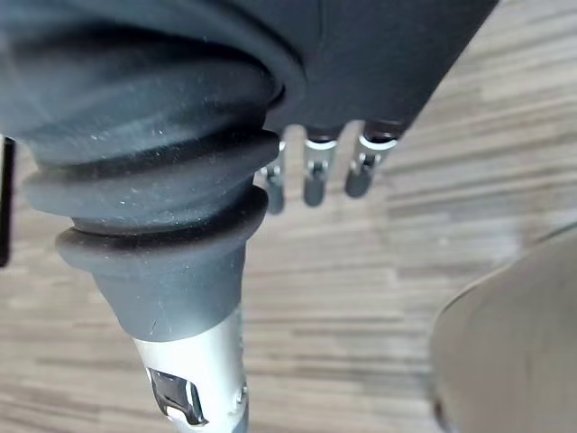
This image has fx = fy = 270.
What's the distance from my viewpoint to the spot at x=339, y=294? 54.5 centimetres.
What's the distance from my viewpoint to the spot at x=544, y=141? 45.9 centimetres.
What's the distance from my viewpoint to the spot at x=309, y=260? 57.7 centimetres.
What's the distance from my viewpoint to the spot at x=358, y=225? 54.9 centimetres.
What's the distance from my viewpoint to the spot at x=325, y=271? 56.1 centimetres.
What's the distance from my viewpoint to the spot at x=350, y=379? 51.8 centimetres.
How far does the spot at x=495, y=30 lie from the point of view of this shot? 50.3 centimetres.
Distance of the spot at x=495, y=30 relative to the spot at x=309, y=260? 56.3 centimetres.
